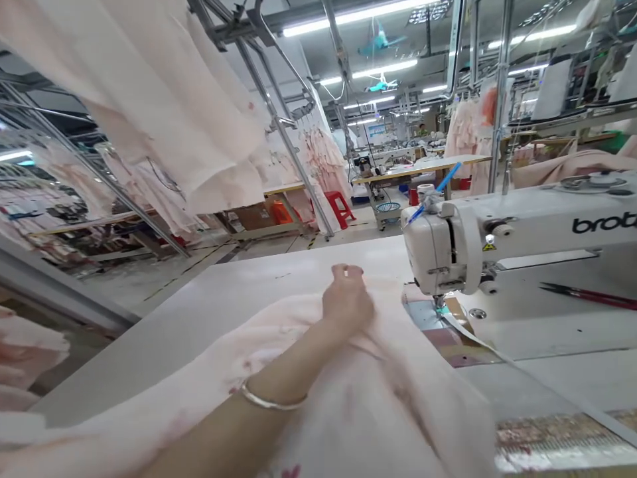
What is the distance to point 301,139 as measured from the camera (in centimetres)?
230.1

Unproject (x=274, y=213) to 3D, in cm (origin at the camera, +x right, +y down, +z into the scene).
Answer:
(-54.0, -44.4, 298.3)

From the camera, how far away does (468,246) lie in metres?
0.139

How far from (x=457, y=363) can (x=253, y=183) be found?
1.688 feet

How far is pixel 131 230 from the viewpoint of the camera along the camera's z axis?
277.8 cm

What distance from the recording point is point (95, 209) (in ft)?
9.236

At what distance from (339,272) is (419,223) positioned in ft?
0.544

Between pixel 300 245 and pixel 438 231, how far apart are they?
2324 millimetres

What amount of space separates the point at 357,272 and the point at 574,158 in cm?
43.9

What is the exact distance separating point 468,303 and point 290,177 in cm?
236.6

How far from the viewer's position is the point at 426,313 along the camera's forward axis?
0.979ft

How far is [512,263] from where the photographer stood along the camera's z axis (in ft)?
1.071

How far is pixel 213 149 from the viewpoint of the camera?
36.2cm

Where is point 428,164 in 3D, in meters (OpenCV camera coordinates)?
(1.729, -1.584, 3.067)

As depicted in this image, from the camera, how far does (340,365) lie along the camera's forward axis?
0.863 ft

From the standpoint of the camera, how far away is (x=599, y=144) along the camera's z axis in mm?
1416

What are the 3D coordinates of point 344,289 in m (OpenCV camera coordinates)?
(0.036, 0.089, 0.283)

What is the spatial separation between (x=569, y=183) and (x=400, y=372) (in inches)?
11.48
